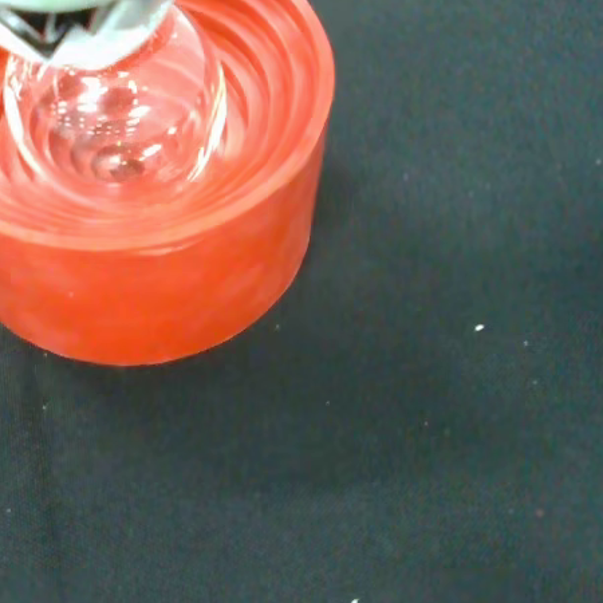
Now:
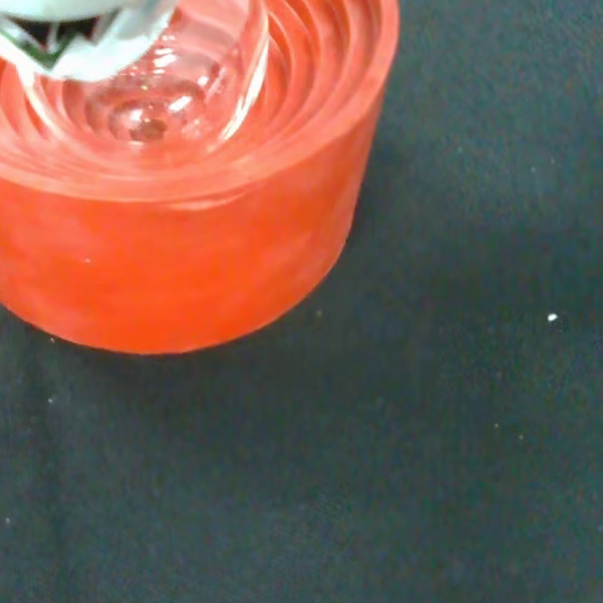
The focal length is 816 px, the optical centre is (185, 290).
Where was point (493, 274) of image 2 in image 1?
[430, 289]
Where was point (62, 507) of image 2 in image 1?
[55, 499]
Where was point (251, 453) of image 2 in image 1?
[215, 451]
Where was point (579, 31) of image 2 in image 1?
[520, 60]
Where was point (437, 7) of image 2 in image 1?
[391, 39]
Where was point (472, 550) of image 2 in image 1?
[400, 530]
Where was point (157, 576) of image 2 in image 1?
[135, 556]
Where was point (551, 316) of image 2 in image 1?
[478, 327]
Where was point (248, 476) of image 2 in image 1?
[213, 470]
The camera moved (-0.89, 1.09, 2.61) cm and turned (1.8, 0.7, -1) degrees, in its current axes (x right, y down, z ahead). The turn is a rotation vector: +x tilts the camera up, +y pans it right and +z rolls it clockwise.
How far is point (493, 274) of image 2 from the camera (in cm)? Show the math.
Same point in image 1: (430, 289)
Lens distortion: small
Without the rotation = (430, 289) rotated by (-1.8, -0.7, 1) degrees = (419, 319)
Disparity in x = 419 - 493 = -74 px
Pixels from centre = 419 - 185 = 234 px
Depth = (focal length * move right - pixels from centre * move ahead) / disparity = (816 * (-0.89) - 234 * 2.61) / (-74) = (-726.24 - 610.74) / (-74) = -1336.98 / (-74) = 18.1 cm
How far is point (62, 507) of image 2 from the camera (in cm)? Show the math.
Same point in image 1: (55, 499)
Lens distortion: small
Without the rotation = (55, 499) rotated by (-1.8, -0.7, 1) degrees = (40, 525)
Disparity in x = 40 - 62 = -22 px
Pixels from centre = 40 - 185 = -145 px
Depth = (focal length * move right - pixels from centre * move ahead) / disparity = (816 * (-0.89) - (-145) * 2.61) / (-22) = (-726.24 - (-378.45)) / (-22) = -347.79 / (-22) = 15.8 cm
